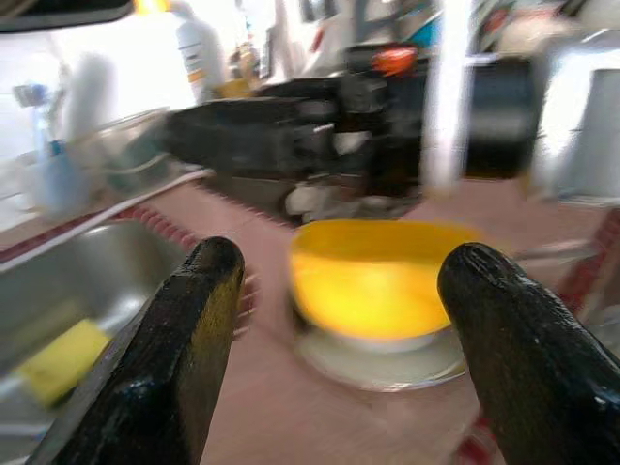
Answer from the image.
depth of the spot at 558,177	5.0 in
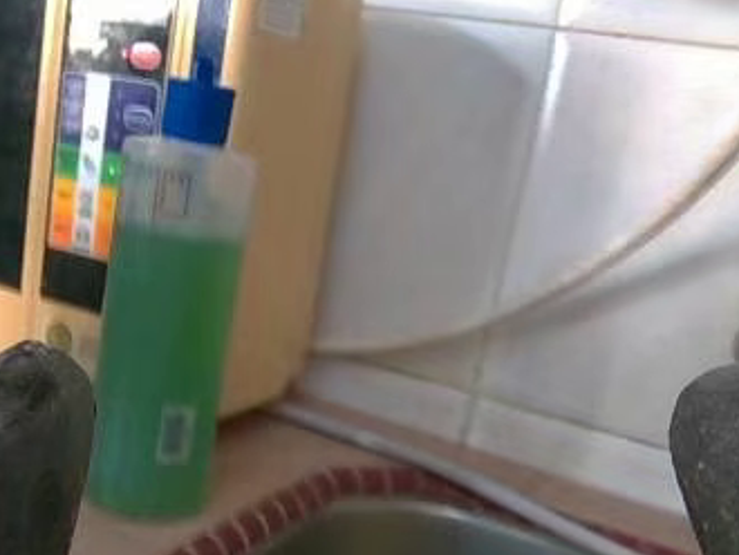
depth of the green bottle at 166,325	15.3 in
